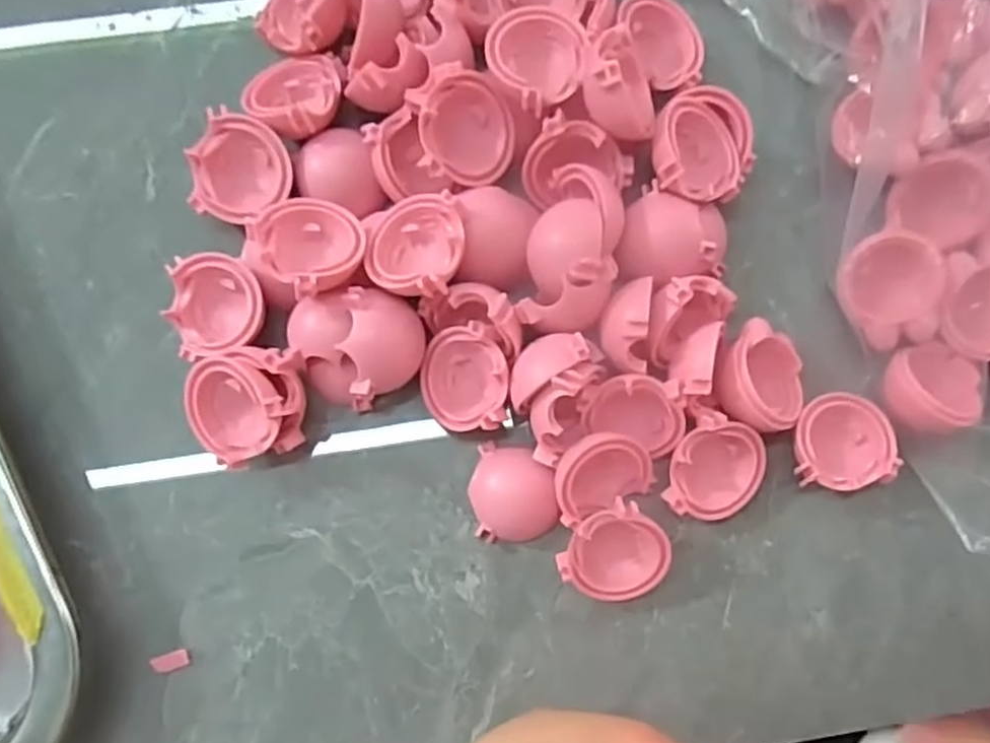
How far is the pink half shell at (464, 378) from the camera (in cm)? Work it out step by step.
Edge pixels: (464, 325), (464, 434)
Physical size ≈ 3.2 cm
Apparent size = 434 - 325 = 109 px
Focal length ≈ 730 px
Distance from the camera = focal length · physical size / apparent size = 730 · 3.2 / 109 = 21.4 cm
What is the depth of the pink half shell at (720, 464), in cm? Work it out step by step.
Edge pixels: (668, 470), (766, 470)
Physical size ≈ 2.9 cm
Apparent size = 766 - 668 = 98 px
Distance from the camera = focal length · physical size / apparent size = 730 · 2.9 / 98 = 21.6 cm
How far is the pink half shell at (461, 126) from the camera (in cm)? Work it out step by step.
Edge pixels: (460, 66), (460, 187)
Physical size ≈ 3.6 cm
Apparent size = 187 - 66 = 121 px
Distance from the camera = focal length · physical size / apparent size = 730 · 3.6 / 121 = 21.7 cm
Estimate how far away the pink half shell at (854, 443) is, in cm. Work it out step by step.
Edge pixels: (793, 444), (898, 444)
Physical size ≈ 3.2 cm
Apparent size = 898 - 793 = 105 px
Distance from the camera = focal length · physical size / apparent size = 730 · 3.2 / 105 = 22.2 cm
